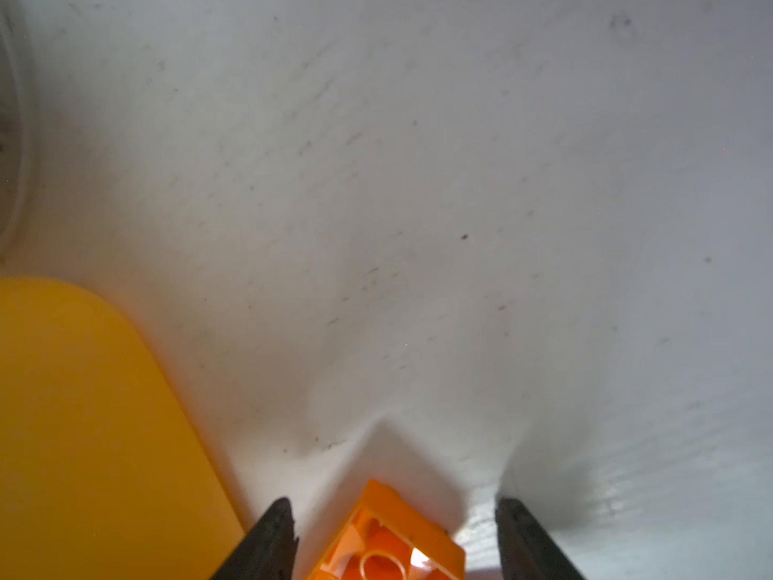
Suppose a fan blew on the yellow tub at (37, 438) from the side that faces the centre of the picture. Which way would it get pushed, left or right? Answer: Left
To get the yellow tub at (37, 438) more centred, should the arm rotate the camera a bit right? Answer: No
